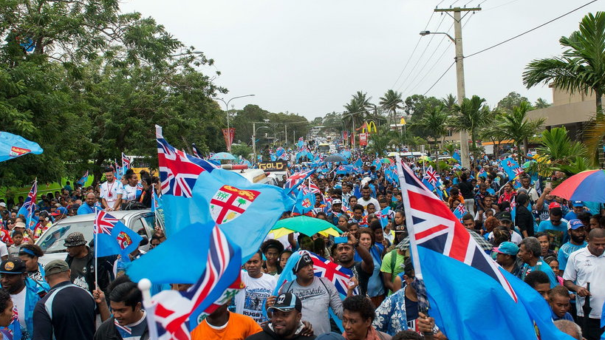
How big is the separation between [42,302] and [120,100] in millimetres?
22423

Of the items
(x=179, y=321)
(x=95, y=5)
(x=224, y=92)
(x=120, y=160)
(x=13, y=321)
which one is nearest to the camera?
(x=179, y=321)

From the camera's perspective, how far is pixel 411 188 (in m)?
3.99

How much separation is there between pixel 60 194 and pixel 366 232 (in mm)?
16177

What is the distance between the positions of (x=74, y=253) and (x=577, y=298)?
5.58 meters

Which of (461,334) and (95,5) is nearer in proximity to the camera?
(461,334)

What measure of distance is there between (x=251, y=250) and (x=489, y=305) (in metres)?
1.54

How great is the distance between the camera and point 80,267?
25.4ft

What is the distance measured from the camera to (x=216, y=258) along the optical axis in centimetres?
306

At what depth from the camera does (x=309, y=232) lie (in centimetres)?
805

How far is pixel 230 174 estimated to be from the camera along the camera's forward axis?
20.4ft

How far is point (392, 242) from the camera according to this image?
32.9 feet

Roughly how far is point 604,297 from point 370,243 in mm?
2694

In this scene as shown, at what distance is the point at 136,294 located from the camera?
465cm

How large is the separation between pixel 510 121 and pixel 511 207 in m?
12.3

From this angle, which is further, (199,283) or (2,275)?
(2,275)

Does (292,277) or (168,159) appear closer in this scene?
(292,277)

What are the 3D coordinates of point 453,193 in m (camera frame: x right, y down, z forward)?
(3.22, 0.50, 13.80)

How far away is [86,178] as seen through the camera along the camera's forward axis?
27257mm

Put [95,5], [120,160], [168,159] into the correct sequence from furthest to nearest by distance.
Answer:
[120,160], [95,5], [168,159]

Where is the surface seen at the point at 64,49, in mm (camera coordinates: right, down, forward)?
(-7809, -3962, 22154)

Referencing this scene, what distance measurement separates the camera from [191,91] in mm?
31277

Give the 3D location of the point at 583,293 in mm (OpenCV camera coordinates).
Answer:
(2872, 1255, 6525)
